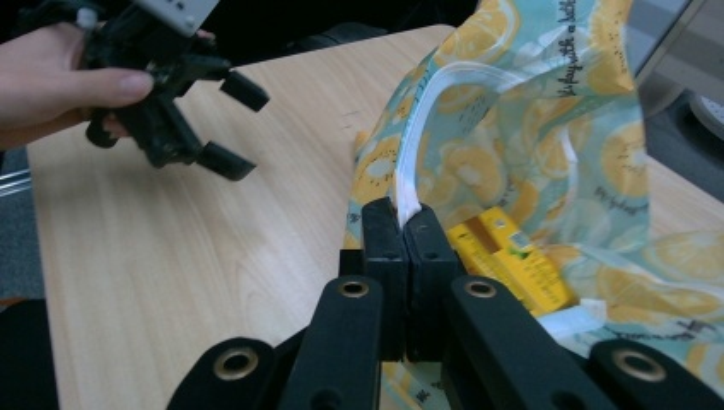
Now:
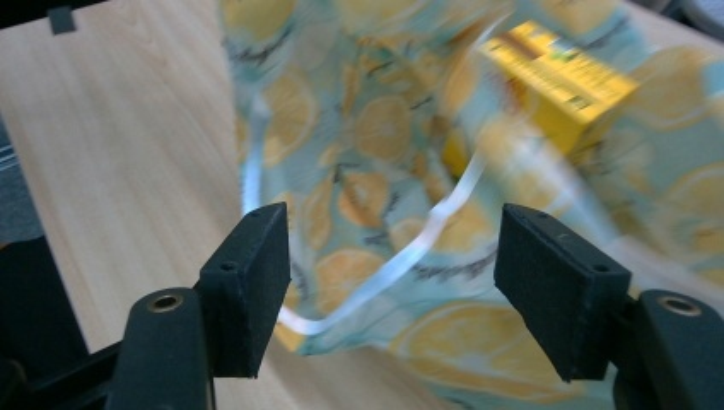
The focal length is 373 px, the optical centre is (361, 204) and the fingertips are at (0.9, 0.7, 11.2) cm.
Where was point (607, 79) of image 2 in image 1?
[551, 283]
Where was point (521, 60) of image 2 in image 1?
[480, 254]
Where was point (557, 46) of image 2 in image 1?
[514, 241]
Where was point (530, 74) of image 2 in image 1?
[484, 271]
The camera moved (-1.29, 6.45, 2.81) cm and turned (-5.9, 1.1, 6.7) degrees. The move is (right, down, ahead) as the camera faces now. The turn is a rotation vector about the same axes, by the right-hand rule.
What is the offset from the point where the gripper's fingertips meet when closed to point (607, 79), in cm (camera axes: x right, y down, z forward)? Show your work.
Match in image 1: (551, 283)
Lens distortion: small
With the camera's turn undone = (551, 283) rotated by (5.9, -1.1, -6.7) degrees = (545, 221)
Shift in y = 221 - 79 = 142 px
Pixels from centre = 221 - 204 = 17 px
Depth = (focal length * move down - pixels from centre * move ahead) / shift = (373 * 6.45 - 17 * 2.81) / 142 = (2405.85 - 47.77) / 142 = 2358.08 / 142 = 16.6 cm
Right of the camera ≈ 11.1 cm
Down from the camera ≈ -5.6 cm
Offset = (right, down, depth) - fingertips = (11.1, -5.6, 16.6) - (0.9, 0.7, 11.2) = (10.2, -6.3, 5.4) cm
Between the fingers? no
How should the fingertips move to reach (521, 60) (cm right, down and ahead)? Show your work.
Match in image 1: (480, 254)
Lens distortion: small
With the camera's turn undone = (480, 254) rotated by (5.9, -1.1, -6.7) degrees = (474, 202)
Shift in y = 202 - 60 = 142 px
Pixels from centre = 202 - 204 = -2 px
Depth = (focal length * move down - pixels from centre * move ahead) / shift = (373 * 6.45 - (-2) * 2.81) / 142 = (2405.85 - (-5.62)) / 142 = 2411.47 / 142 = 17.0 cm
Right of the camera = (x - centre x) * depth / focal length = (521 - 361) * 17.0 / 373 = 7.3 cm
Down from the camera = (y - centre y) * depth / focal length = (60 - 204) * 17.0 / 373 = -6.6 cm
Offset = (right, down, depth) - fingertips = (7.3, -6.6, 17.0) - (0.9, 0.7, 11.2) = (6.4, -7.3, 5.8) cm
Between the fingers? no
